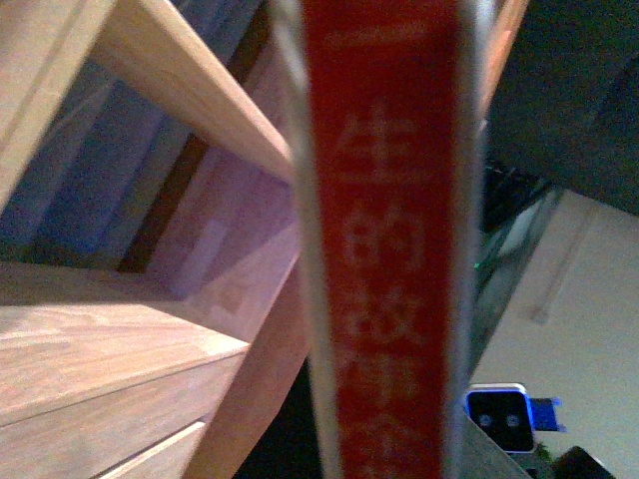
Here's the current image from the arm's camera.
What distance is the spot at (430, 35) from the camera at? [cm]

4.4 cm.

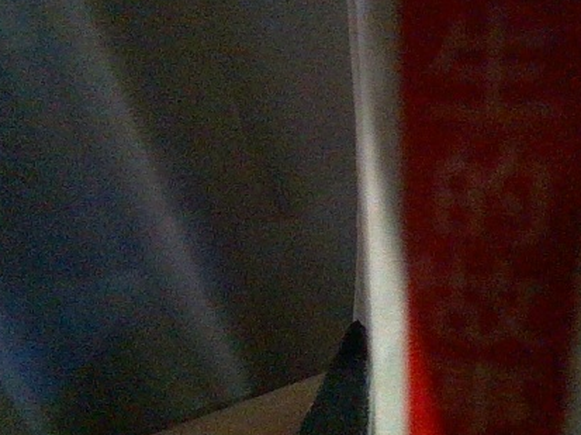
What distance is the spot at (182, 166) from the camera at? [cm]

38.6 cm.

